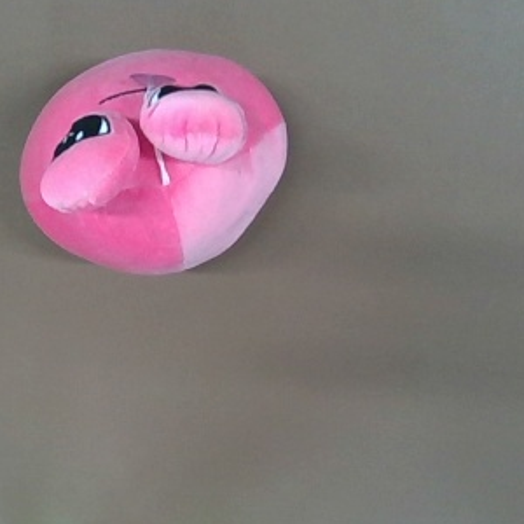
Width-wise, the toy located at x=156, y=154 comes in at seven inches.
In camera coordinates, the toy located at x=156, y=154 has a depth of fifteen inches.
